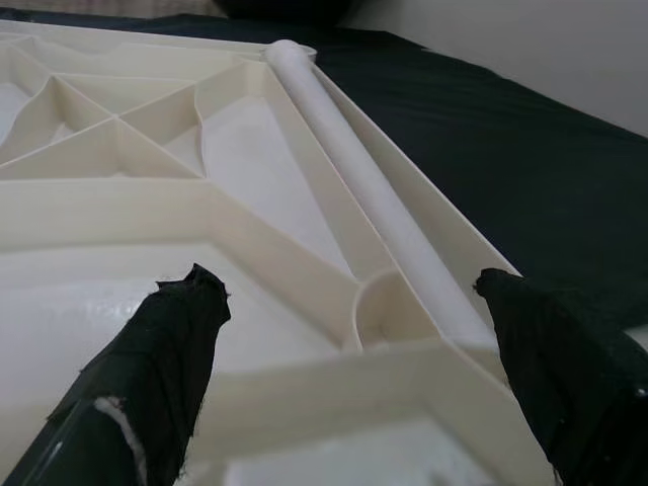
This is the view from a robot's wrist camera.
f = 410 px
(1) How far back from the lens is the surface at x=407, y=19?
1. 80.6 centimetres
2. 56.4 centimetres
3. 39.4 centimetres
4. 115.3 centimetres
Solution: 1. 80.6 centimetres
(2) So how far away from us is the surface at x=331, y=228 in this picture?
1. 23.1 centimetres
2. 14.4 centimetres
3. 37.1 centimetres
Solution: 1. 23.1 centimetres
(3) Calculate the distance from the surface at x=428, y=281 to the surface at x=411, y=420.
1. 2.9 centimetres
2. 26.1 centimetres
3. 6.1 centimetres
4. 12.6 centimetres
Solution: 3. 6.1 centimetres
